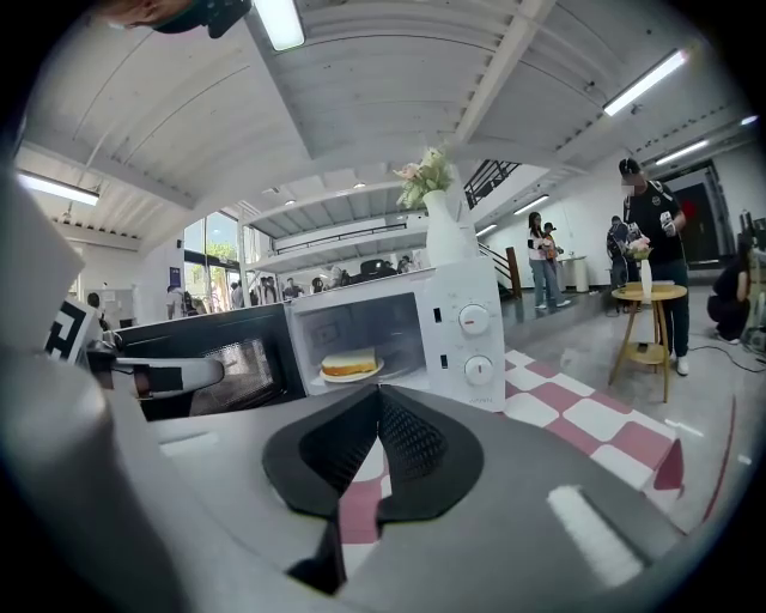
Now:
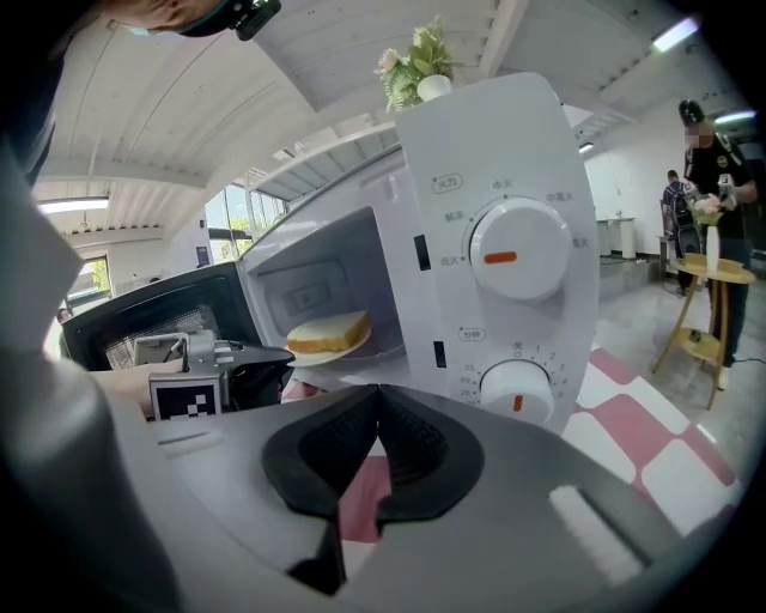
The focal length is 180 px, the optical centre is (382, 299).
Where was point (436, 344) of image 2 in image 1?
[442, 356]
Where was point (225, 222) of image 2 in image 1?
[202, 246]
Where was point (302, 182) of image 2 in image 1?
[292, 223]
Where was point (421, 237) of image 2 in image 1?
[438, 309]
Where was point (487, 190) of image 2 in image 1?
[466, 300]
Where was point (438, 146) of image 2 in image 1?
[452, 282]
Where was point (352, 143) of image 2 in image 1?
[344, 197]
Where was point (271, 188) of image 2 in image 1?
[262, 225]
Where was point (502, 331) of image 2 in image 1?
[470, 344]
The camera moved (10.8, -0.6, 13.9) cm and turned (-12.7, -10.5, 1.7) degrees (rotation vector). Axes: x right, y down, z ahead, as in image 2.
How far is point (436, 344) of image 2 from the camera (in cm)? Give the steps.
Same point in image 1: (442, 356)
Lens distortion: small
Without the rotation = (442, 356) rotated by (12.7, 10.5, -1.7) degrees = (479, 315)
Parallax in x = 479 - 436 = 43 px
Pixels from centre = 479 - 382 = 97 px
Depth = (focal length × move right - pixels from centre × move ahead) / parallax = (180 × 10.8 - 97 × 13.9) / 43 = (1944 - 1348.3) / 43 = 595.7 / 43 = 13.9 cm
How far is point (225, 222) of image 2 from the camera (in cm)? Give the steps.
Same point in image 1: (202, 246)
Lens distortion: too large to triangulate
Depth ≈ 350.9 cm
